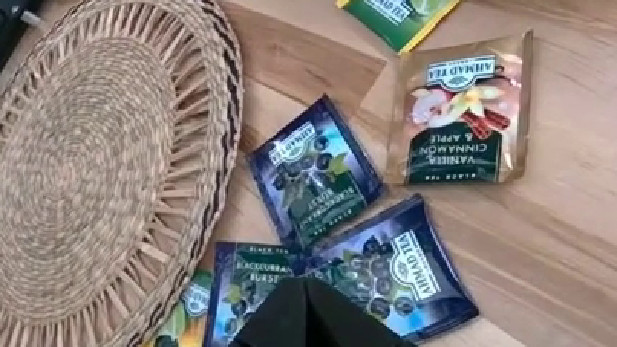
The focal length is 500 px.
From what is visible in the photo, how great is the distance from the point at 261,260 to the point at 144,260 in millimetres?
101

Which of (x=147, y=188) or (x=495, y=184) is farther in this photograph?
(x=147, y=188)

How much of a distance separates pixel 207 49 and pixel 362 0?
0.120 metres

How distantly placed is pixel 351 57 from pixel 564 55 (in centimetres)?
11.2

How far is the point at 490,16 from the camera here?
0.878 feet

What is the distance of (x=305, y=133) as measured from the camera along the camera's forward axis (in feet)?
0.971

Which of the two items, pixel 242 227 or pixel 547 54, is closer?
pixel 547 54

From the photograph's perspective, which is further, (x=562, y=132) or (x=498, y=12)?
(x=498, y=12)

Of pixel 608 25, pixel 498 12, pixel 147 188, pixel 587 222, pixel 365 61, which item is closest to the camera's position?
pixel 587 222

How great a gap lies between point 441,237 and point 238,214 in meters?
0.125

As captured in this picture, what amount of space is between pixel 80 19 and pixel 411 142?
384 mm

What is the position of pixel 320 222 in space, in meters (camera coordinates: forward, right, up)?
(0.269, 0.006, -0.027)

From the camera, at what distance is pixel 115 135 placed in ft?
1.283

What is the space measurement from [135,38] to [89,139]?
95 mm

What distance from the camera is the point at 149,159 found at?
36.1cm

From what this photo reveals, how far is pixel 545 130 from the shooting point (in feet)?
0.765

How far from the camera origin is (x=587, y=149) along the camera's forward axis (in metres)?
0.222

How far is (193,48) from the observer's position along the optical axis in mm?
376

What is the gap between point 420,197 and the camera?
9.73 inches

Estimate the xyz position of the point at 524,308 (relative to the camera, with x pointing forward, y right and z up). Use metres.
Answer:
(0.210, 0.089, -0.056)

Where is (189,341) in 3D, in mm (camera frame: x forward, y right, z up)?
(282, -71, -99)

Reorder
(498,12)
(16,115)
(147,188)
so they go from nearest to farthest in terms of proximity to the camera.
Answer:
1. (498,12)
2. (147,188)
3. (16,115)

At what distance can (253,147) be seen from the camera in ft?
1.043
